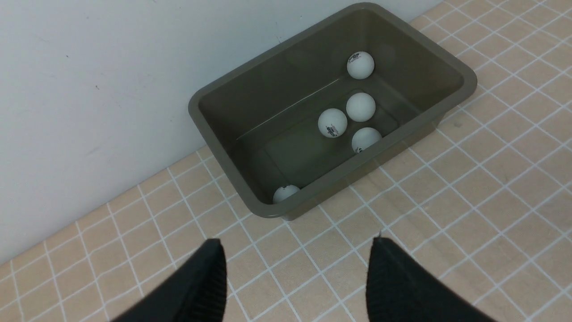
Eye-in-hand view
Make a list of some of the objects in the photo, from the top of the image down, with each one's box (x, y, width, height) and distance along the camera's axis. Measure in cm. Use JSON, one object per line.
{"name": "dark green plastic bin", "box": [189, 3, 288, 217], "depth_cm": 60.0}
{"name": "white ball", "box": [347, 51, 27, 29], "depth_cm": 59.0}
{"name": "white ball", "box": [346, 93, 30, 29], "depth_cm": 54.5}
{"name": "white ball", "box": [318, 108, 30, 30], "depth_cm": 53.9}
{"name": "white ball", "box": [351, 127, 31, 26], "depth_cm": 51.3}
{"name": "white ball", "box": [273, 185, 27, 18], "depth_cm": 49.1}

